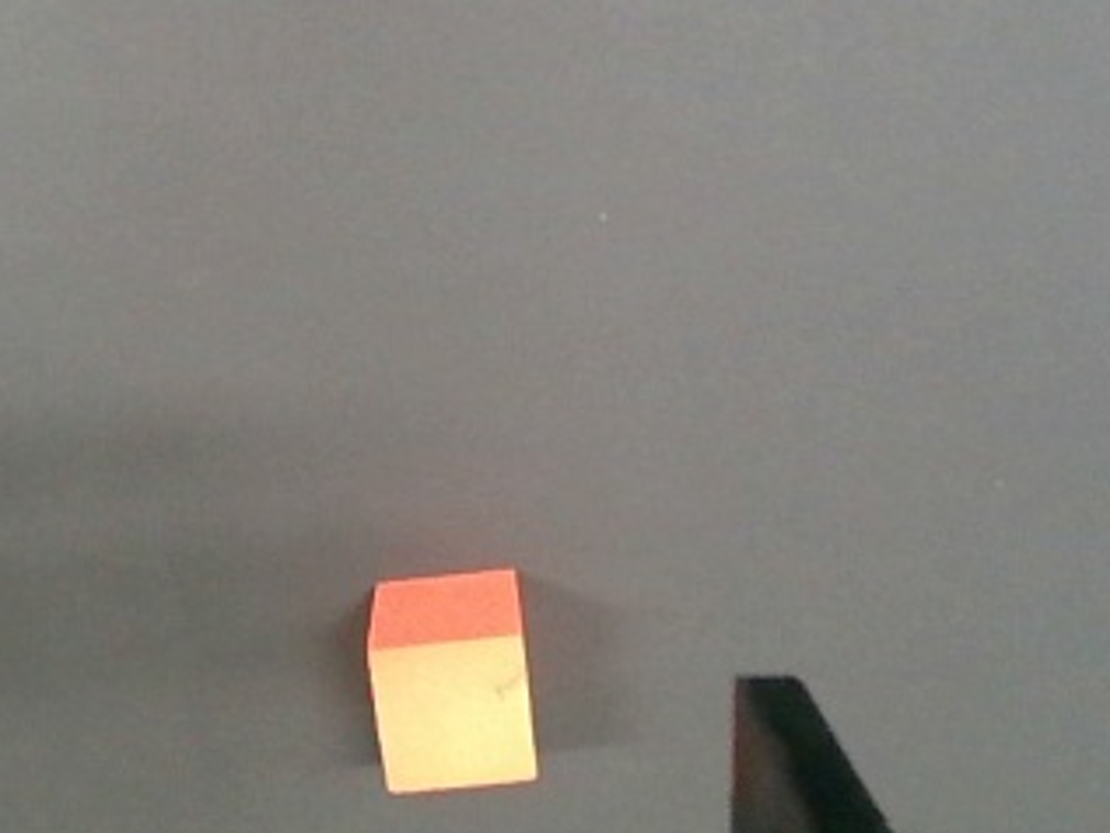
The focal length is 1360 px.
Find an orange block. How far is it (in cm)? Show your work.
Location: (446, 659)
Endpoints: (438, 580), (460, 785)
Size in pixels = √((460 - 438)² + (785 - 580)²) = 206 px
Real size ≈ 8.2 cm
Distance from the camera = focal length × real size / size in pixels = 1360 × 8.2 / 206 = 54.1 cm
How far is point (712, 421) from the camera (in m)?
0.568
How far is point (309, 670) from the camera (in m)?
0.596
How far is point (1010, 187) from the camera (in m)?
0.544
